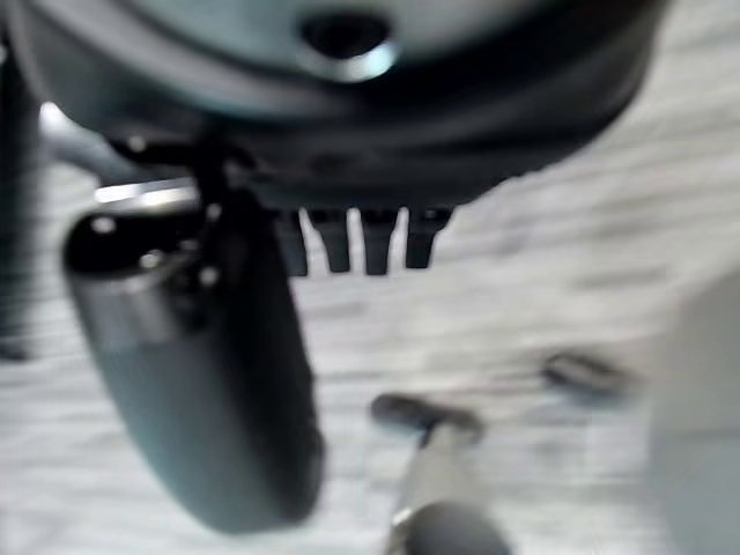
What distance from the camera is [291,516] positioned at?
9.8 cm

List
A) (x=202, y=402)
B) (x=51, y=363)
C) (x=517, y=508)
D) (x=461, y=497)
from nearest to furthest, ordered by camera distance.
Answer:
(x=202, y=402)
(x=461, y=497)
(x=517, y=508)
(x=51, y=363)

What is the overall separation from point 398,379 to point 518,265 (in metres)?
0.292

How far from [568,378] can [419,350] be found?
0.240 meters

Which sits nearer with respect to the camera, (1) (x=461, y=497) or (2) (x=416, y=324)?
(1) (x=461, y=497)

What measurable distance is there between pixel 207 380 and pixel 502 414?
0.605 m

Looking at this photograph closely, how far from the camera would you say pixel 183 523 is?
0.767m

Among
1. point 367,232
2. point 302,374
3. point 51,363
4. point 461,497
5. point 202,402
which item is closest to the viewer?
point 202,402

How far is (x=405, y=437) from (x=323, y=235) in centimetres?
57.5

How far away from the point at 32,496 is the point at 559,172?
4.901 feet

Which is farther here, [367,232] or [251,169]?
[367,232]

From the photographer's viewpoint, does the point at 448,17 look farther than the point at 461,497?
No

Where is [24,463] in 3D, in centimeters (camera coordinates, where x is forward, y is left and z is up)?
(96.2, 96.0, -48.2)

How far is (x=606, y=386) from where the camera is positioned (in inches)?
21.25

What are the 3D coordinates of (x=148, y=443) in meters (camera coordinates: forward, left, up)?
(0.070, 0.044, -0.031)

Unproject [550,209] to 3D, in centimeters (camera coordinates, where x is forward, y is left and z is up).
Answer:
(59.8, -31.0, 13.7)

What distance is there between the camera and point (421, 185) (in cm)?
6.8

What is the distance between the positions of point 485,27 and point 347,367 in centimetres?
65.2

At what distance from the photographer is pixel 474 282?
61.9 centimetres

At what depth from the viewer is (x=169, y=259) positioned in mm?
54

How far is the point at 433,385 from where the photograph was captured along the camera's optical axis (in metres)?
0.616

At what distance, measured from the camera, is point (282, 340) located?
0.080 meters

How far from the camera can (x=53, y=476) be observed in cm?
91.7
